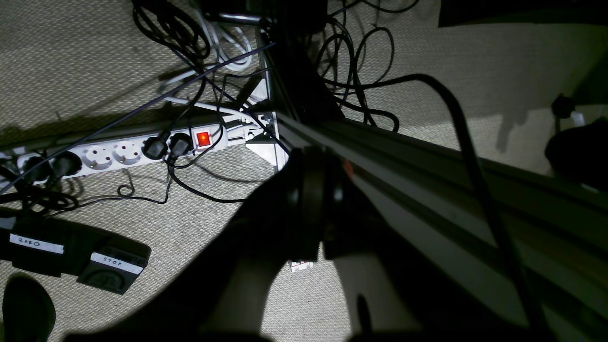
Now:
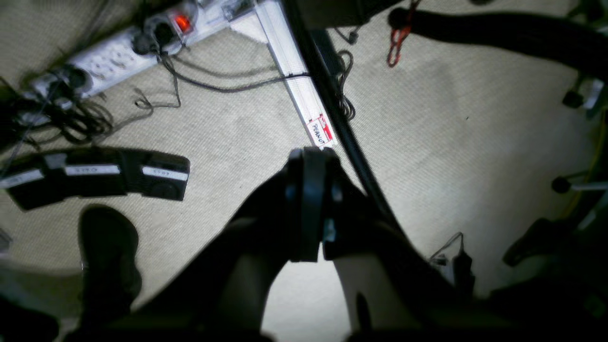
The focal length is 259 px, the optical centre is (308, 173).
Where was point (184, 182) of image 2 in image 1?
[135, 275]
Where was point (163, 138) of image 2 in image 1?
[131, 222]
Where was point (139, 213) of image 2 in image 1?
[65, 296]
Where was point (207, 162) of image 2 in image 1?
[170, 254]
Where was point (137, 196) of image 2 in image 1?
[71, 279]
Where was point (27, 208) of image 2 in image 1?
out of view
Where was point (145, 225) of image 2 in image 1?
[67, 310]
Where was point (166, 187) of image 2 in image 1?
[110, 277]
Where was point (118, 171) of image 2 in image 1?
[61, 251]
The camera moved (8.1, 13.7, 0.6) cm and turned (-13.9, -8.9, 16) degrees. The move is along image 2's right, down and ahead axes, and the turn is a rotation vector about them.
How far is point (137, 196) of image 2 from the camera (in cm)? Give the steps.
Match in image 1: (71, 279)
Lens distortion: small
Without the rotation = (71, 279) rotated by (13.9, 8.9, -16) degrees = (173, 249)
Disparity in y = 249 - 196 = 53 px
Pixels from centre = 249 - 173 = 76 px
Depth = (focal length * move down - pixels from centre * move ahead) / disparity = (259 * 13.7 - 76 * 0.6) / 53 = (3548.3 - 45.6) / 53 = 3502.7 / 53 = 66.1 cm
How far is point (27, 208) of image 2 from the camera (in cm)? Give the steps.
Match in image 1: out of view, so can't triangulate
Depth: about 56.6 cm
